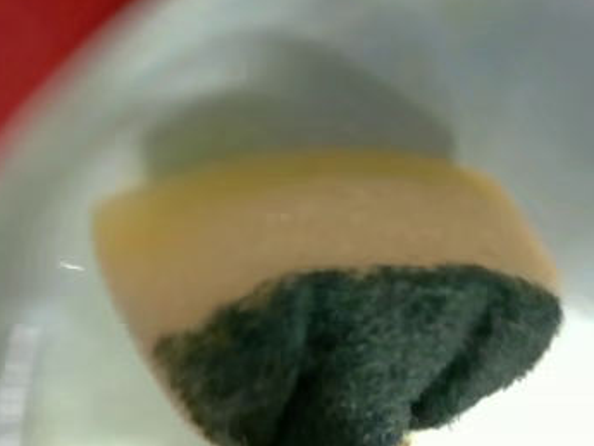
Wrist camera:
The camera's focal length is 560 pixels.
Query: Is distance camera to the spot at pixel <50, 309> smaller than 3.4cm?
Result: no
Query: Not the pixel distance, the real one: how far is the spot at pixel <50, 309> from the spot at pixel <389, 412>, in centimetres?
Result: approx. 5.1cm
Query: Where along the depth axis is the spot at pixel <362, 212>, counting from the camera, in centimetres?
Result: approx. 8.2cm
Query: Please report the distance between the lens and the spot at pixel <136, 123>. In centimetres, please.
Result: approx. 7.8cm
